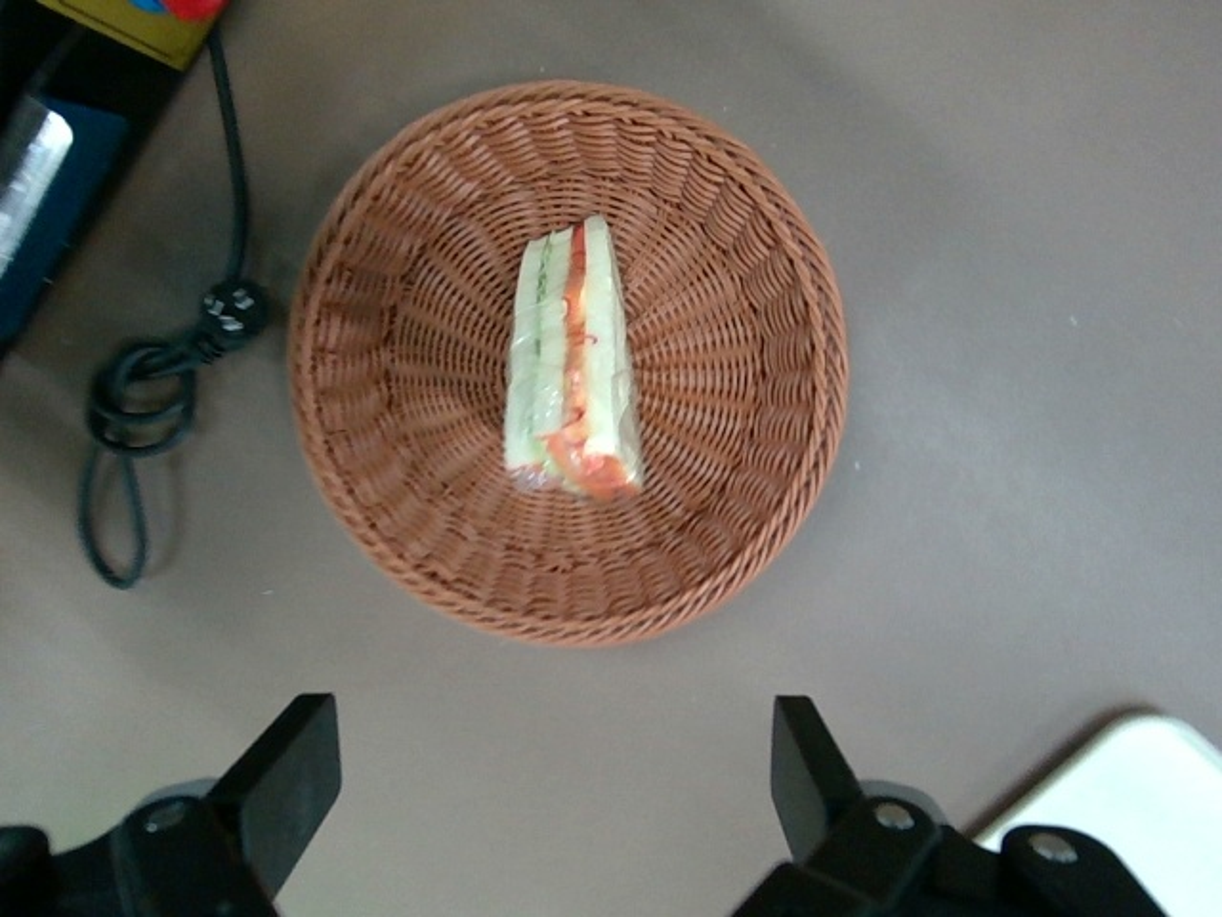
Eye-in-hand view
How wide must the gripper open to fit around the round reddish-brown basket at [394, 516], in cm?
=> 29.0 centimetres.
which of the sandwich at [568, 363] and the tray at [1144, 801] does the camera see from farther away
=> The tray.
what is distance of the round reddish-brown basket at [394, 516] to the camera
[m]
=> 0.426 metres.
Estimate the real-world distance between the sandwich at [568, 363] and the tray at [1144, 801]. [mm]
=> 455 millimetres.
